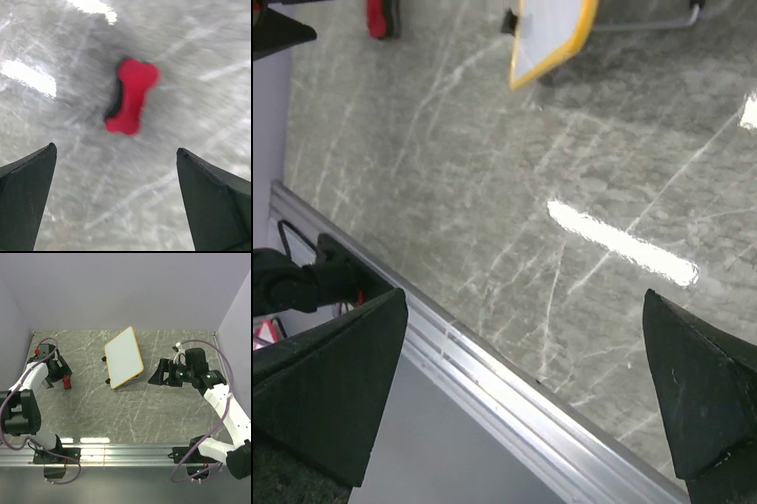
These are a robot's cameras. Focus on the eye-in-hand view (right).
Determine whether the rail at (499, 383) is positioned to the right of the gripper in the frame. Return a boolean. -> false
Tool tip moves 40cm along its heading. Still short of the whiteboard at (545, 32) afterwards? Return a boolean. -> false
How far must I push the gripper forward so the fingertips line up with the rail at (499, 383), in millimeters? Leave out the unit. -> 97
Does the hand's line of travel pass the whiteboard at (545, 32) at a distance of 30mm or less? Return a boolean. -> true
